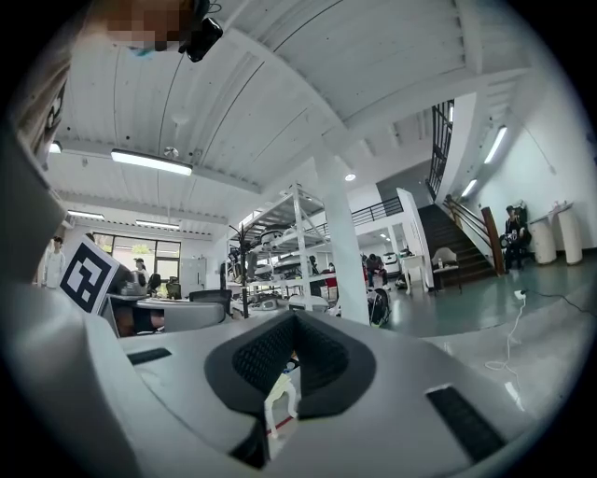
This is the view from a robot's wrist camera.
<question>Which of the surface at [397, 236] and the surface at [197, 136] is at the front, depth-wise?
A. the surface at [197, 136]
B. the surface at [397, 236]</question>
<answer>A. the surface at [197, 136]</answer>
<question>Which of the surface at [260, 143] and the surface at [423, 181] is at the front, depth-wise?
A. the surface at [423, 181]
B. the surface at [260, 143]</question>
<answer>B. the surface at [260, 143]</answer>
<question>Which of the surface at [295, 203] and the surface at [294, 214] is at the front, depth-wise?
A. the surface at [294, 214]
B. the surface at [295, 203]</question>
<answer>B. the surface at [295, 203]</answer>
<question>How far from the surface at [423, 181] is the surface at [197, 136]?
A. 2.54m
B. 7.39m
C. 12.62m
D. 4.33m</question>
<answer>B. 7.39m</answer>
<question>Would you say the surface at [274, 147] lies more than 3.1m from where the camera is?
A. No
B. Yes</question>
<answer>A. No</answer>
